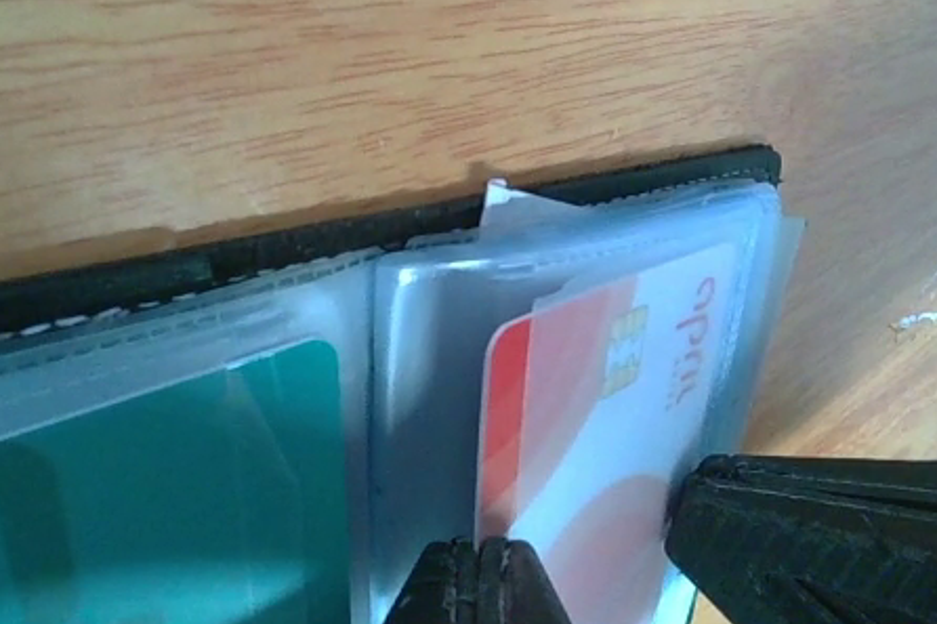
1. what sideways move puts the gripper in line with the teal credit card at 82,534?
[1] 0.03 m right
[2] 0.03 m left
2
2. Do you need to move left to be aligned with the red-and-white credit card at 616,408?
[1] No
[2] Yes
1
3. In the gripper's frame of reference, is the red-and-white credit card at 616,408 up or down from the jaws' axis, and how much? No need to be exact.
0.01 m up
